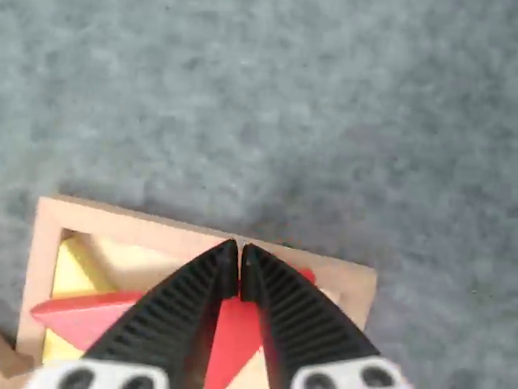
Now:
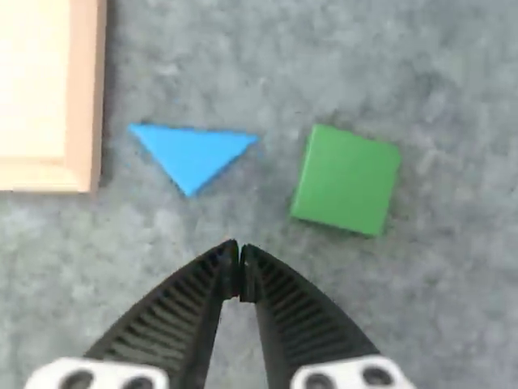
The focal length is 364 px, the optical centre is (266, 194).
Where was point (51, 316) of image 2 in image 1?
out of view
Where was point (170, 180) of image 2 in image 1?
out of view
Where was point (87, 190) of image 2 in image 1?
out of view
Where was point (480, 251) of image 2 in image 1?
out of view
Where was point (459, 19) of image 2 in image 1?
out of view
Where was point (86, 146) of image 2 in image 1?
out of view
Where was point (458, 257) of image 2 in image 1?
out of view
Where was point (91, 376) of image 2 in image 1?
on the gripper
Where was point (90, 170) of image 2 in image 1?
out of view
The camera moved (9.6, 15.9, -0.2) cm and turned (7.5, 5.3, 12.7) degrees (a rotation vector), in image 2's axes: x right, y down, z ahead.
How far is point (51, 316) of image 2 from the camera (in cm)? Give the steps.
Match in image 1: out of view, so can't triangulate
Depth ≈ 13.8 cm
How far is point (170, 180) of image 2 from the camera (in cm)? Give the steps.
Match in image 1: out of view, so can't triangulate
Depth ≈ 14.2 cm
